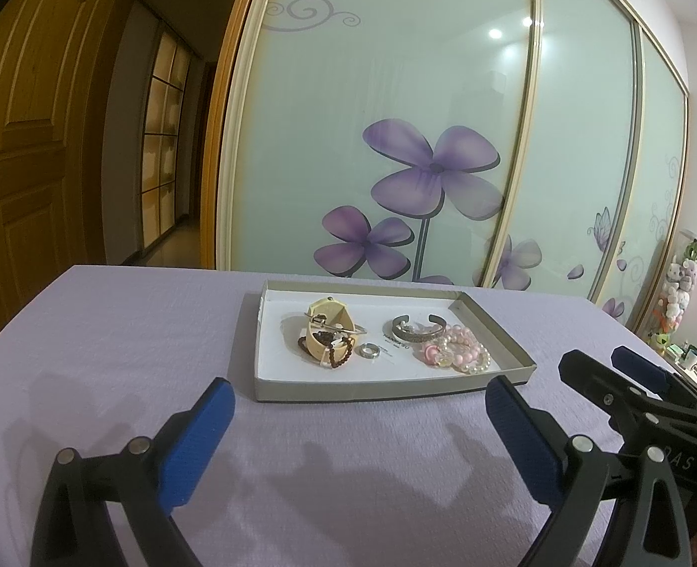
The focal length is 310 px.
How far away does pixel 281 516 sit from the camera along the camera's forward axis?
145 mm

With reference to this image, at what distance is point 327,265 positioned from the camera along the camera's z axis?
2.771 ft

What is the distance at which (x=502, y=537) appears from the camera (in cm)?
13.3

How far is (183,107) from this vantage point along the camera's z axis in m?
2.63

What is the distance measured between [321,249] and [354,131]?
325 millimetres

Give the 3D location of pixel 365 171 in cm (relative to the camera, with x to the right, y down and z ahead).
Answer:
(4.3, -28.8, 75.3)

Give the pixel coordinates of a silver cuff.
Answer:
(417, 328)

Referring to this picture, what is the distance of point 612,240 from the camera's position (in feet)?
3.49

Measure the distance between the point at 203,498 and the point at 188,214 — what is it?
3853 mm

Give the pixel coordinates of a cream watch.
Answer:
[325, 325]

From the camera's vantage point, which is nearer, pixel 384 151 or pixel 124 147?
pixel 384 151

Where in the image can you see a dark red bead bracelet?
[335,355]

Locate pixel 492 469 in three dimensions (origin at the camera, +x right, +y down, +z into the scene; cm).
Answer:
(11.4, 14.8, 19.1)

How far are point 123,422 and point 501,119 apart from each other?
3.410 ft

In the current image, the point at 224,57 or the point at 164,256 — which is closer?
the point at 224,57

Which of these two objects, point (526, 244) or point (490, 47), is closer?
point (490, 47)

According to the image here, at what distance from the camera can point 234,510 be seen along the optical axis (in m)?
0.14

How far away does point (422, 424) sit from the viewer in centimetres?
23.6

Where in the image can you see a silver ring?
(368, 351)

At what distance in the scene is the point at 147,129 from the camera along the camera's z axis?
6.205 feet

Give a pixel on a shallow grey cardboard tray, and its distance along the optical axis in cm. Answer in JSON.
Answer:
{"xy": [392, 387], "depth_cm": 25.0}

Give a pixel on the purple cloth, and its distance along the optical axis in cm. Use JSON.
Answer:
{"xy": [113, 340], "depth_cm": 25.6}

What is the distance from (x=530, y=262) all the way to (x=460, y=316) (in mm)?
803
